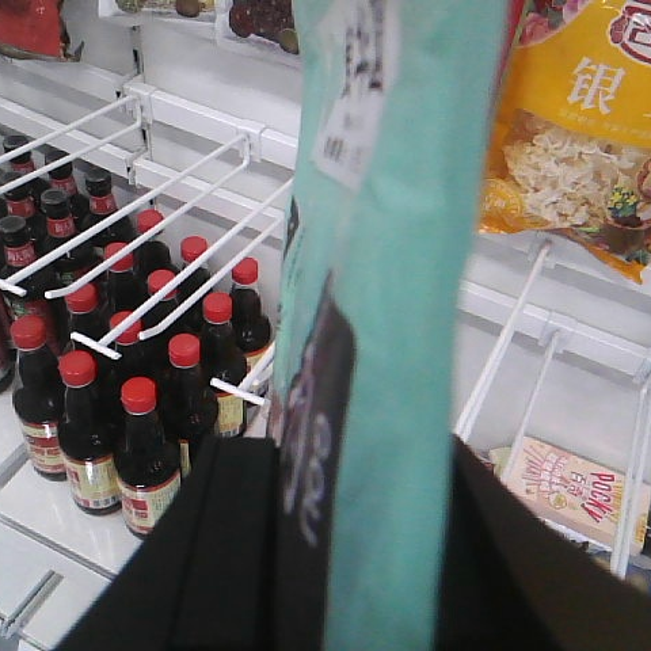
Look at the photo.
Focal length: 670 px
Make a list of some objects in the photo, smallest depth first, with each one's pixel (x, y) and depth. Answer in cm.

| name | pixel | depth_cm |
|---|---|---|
| black-capped sauce bottle | [147, 463] | 65.2 |
| black-capped sauce bottle | [86, 441] | 67.4 |
| red-capped sauce bottle | [38, 393] | 69.0 |
| black-capped sauce bottle | [189, 407] | 69.4 |
| black-capped sauce bottle | [221, 357] | 73.5 |
| beige printed package | [585, 497] | 74.2 |
| black-capped sauce bottle | [153, 255] | 81.2 |
| black-capped sauce bottle | [103, 204] | 83.4 |
| black-capped sauce bottle | [61, 178] | 84.4 |

